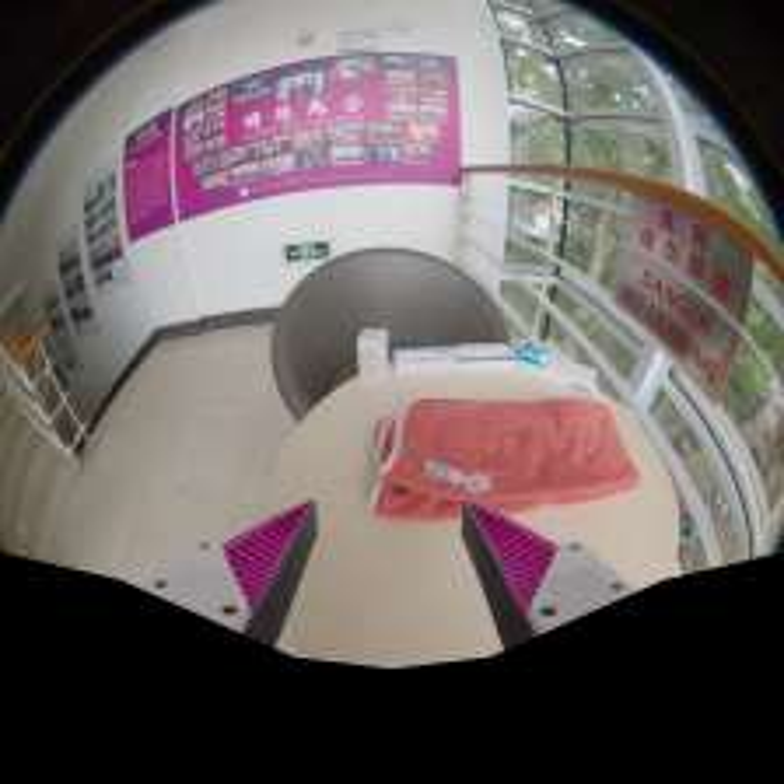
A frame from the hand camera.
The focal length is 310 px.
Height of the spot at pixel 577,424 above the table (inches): 1
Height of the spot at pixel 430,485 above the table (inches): 1
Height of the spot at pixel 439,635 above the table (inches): 0
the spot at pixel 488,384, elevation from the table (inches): 0
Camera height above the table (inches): 12
